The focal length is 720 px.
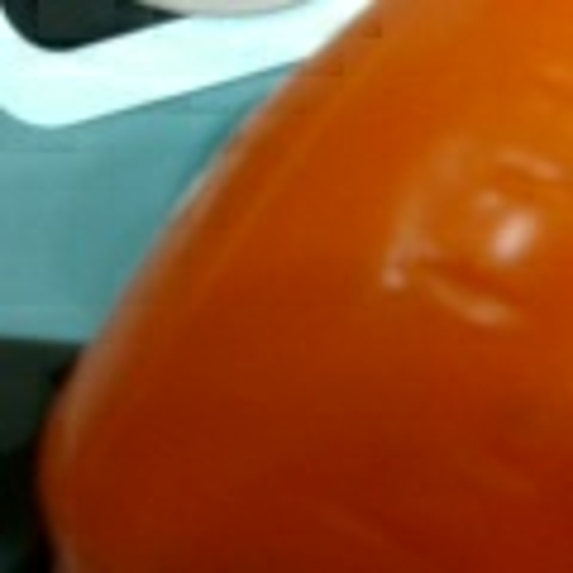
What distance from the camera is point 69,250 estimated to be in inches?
10.79

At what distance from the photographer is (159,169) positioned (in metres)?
0.264

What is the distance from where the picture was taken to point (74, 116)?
0.219m

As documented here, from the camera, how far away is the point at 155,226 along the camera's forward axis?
0.902 feet

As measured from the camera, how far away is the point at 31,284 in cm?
27.9

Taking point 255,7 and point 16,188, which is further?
point 16,188

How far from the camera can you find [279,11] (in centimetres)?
19.7

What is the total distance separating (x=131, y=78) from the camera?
0.215 m

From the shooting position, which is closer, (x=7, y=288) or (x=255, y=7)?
(x=255, y=7)

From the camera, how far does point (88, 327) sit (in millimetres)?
291

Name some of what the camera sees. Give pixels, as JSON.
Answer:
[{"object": "carrot", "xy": [346, 322]}]

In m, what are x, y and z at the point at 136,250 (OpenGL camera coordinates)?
(-0.067, 0.022, -0.278)

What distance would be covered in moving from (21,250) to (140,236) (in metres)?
0.043

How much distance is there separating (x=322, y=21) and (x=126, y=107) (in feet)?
0.208

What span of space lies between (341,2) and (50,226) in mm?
132

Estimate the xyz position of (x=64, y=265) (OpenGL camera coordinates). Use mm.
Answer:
(-93, 17, -277)

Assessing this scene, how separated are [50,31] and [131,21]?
0.023m
